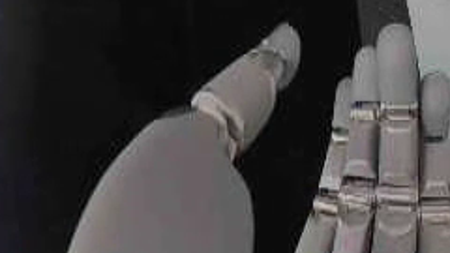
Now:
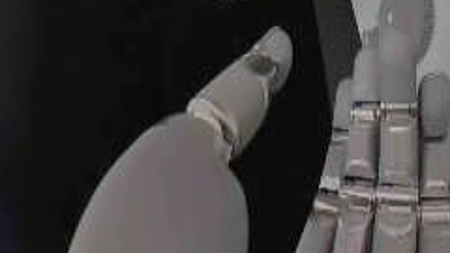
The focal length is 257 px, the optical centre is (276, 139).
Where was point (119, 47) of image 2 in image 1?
out of view
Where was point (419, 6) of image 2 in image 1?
out of view
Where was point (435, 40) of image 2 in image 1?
out of view
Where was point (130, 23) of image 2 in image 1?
out of view
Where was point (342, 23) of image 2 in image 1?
out of view
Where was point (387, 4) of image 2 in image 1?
out of view
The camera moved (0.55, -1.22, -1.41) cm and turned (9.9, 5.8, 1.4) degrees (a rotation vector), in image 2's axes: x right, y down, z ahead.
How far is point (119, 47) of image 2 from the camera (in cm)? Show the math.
Match in image 1: out of view, so can't triangulate
Depth ≈ 74.0 cm
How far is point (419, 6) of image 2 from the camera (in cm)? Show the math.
Match in image 1: out of view, so can't triangulate
Depth ≈ 15.3 cm
